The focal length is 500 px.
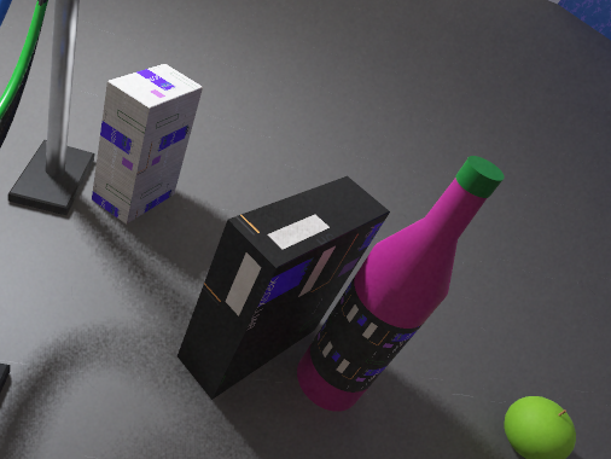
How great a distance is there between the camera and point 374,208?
1.605 feet

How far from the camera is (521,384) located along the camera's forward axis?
68.2 cm

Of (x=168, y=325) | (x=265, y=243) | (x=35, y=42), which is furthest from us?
(x=168, y=325)

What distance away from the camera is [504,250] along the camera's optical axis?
927 millimetres

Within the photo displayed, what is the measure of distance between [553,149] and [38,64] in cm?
129.7

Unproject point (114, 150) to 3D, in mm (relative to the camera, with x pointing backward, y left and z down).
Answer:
(-572, 222, -92)

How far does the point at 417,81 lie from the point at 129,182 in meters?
1.075

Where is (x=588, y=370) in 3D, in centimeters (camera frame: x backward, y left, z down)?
(-76.0, -41.3, 20.6)

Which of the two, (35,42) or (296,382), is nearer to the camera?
(35,42)

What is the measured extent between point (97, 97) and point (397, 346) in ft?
2.070

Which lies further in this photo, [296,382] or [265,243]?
[296,382]

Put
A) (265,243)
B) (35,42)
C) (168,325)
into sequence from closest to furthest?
(265,243)
(35,42)
(168,325)

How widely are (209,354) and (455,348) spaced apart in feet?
1.195

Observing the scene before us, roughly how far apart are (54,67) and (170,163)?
0.563 ft

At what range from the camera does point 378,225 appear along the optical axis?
498mm

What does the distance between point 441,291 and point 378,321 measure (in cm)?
6.0

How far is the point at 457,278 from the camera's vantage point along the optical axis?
80.8 centimetres

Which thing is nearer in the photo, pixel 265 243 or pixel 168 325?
pixel 265 243

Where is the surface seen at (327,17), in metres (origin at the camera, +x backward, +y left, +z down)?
(-1.600, -0.069, -0.669)

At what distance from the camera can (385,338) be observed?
0.459 meters

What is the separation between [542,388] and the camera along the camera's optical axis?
69.3 cm

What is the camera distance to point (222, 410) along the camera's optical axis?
1.609 ft

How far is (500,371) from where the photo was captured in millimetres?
686
